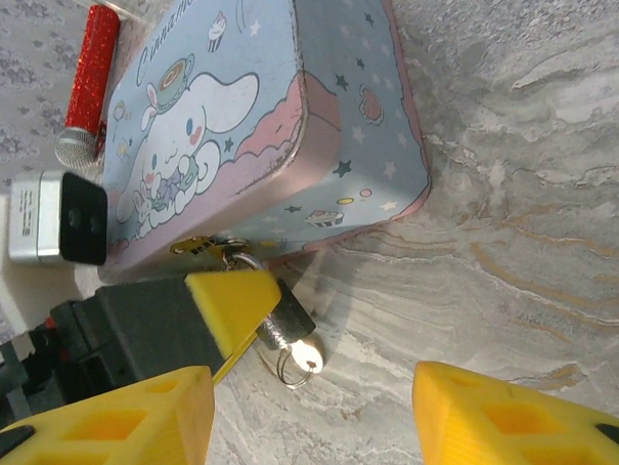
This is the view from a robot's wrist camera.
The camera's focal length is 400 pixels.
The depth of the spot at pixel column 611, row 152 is 4.8 in.
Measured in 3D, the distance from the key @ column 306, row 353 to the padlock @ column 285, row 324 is 0.8 in.
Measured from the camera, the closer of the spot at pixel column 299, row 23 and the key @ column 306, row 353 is the spot at pixel column 299, row 23.
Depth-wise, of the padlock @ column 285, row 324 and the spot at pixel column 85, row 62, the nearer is the padlock @ column 285, row 324.
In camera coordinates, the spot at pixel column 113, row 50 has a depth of 21.8 in.
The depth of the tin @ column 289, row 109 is 4.7 in.
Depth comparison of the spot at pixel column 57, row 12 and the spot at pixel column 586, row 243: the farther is the spot at pixel column 57, row 12.
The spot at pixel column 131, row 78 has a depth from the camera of 9.2 in.
